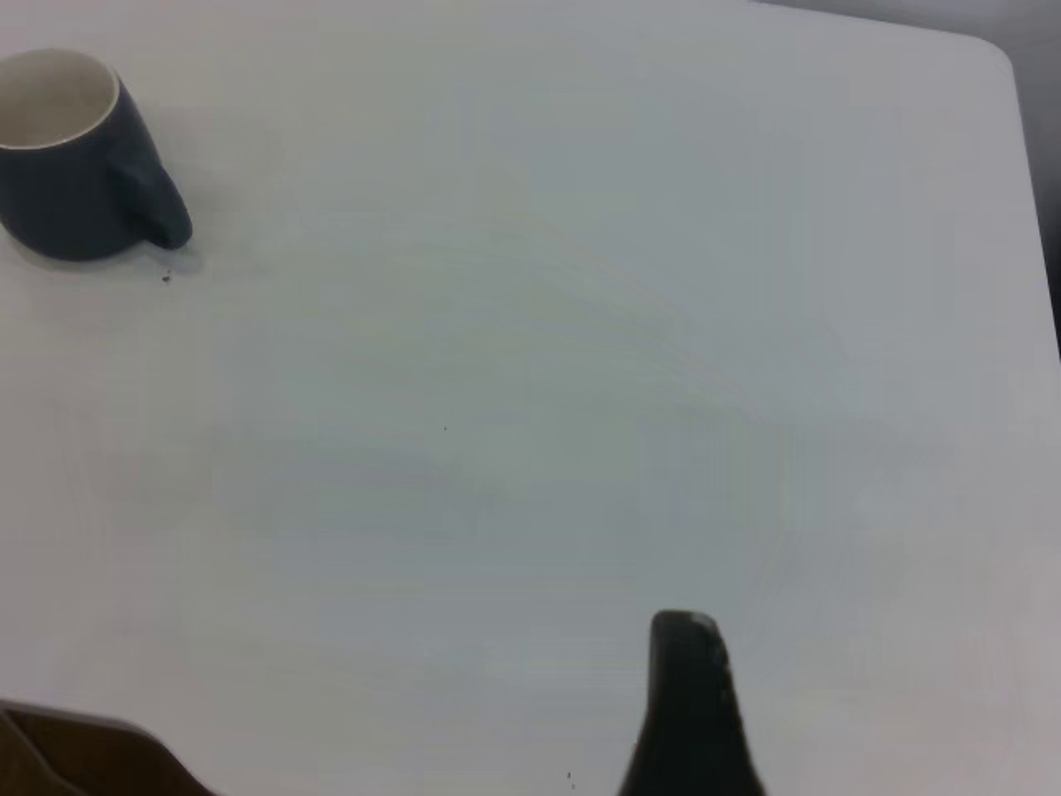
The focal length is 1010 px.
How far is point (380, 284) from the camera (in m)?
0.585
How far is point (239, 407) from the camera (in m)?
0.537
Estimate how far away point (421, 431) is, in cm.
53.6
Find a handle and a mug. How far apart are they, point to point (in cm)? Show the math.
Handle: at (153, 203), depth: about 55.0 cm
Mug: at (87, 189), depth: about 53.3 cm
Gap across the image: about 2.8 cm
Depth gap = 55.0 - 53.3 = 1.7 cm
Total distance = sqrt(gap across the image^2 + depth gap^2) = sqrt(2.8^2 + 1.7^2) = 3.3 cm
